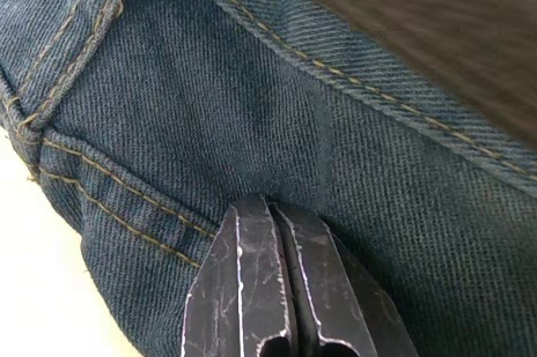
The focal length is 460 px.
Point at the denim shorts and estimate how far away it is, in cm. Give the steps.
Pixel: (162, 80)
Edges: (111, 312), (323, 11)
Apparent span = sqrt((323 - 111)**2 + (312 - 11)**2) = 368 px
Physical span ~ 7.3 cm
Distance from the camera = focal length * physical span / apparent span = 460 * 7.3 / 368 = 9.1 cm
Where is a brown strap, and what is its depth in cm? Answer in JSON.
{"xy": [512, 36], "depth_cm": 6.9}
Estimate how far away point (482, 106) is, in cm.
7.2
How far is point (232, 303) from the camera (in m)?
0.06
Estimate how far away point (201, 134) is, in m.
0.10
